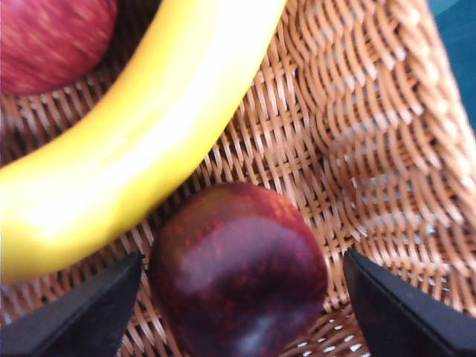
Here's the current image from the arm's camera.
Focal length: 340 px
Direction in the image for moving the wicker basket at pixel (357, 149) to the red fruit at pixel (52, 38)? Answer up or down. Up
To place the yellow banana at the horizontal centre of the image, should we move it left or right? Right
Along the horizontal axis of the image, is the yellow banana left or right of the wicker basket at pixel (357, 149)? Left
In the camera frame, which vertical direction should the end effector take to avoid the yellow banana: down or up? Down
